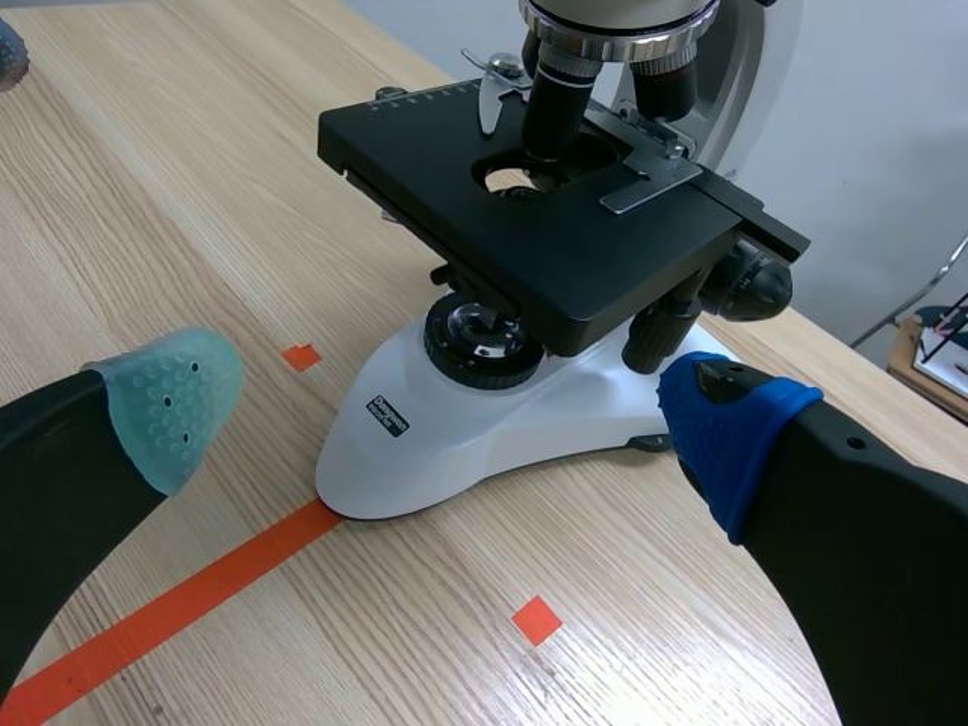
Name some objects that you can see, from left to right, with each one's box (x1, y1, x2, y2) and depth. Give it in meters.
1. orange tape strip: [0, 501, 340, 726], 0.250 m
2. orange tape square: [283, 343, 321, 372], 0.386 m
3. white microscope: [316, 0, 809, 520], 0.228 m
4. orange tape square: [513, 596, 563, 646], 0.307 m

